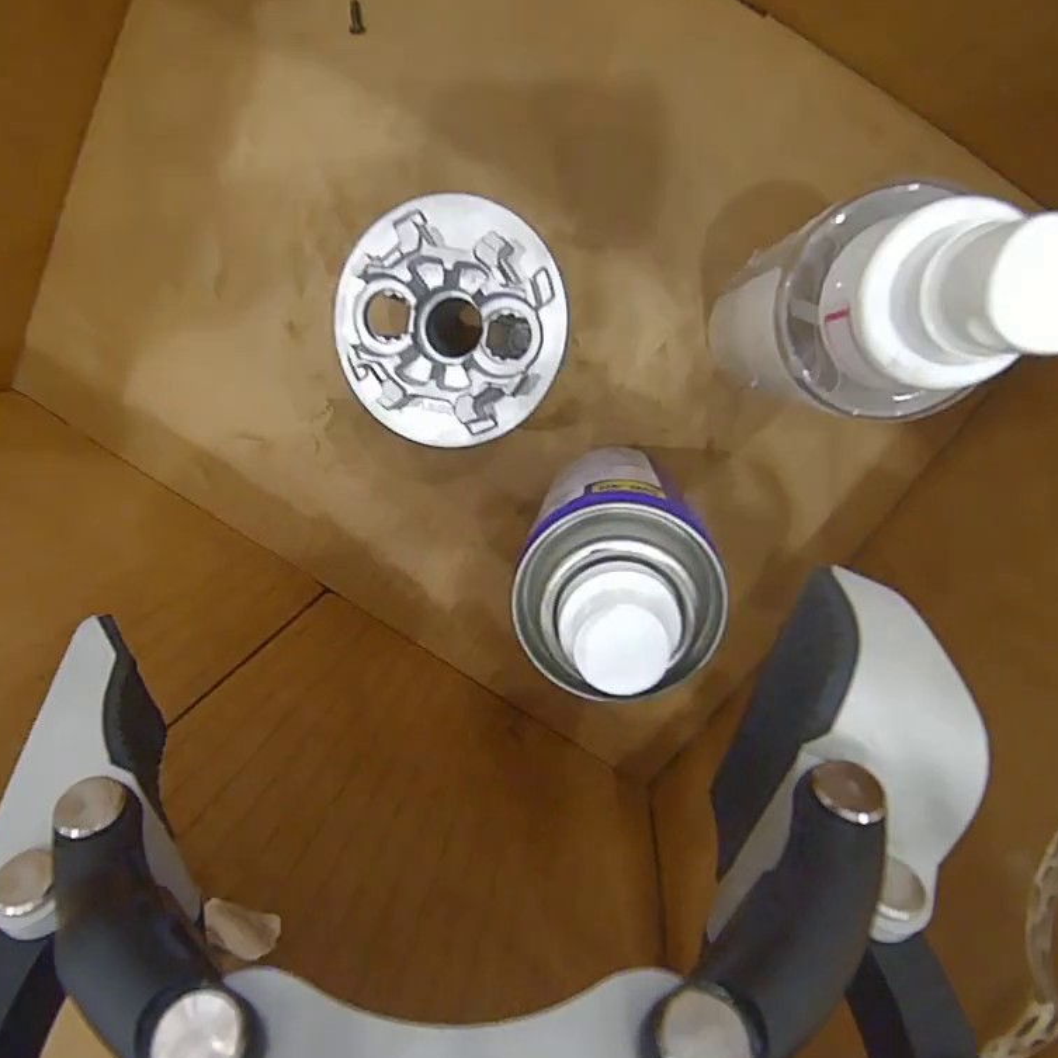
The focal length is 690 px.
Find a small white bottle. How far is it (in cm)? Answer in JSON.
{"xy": [906, 294], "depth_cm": 9.0}
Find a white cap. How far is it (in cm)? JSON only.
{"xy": [620, 618], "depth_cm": 13.3}
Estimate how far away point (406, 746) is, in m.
0.208
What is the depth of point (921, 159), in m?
0.183
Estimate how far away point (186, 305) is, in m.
0.238
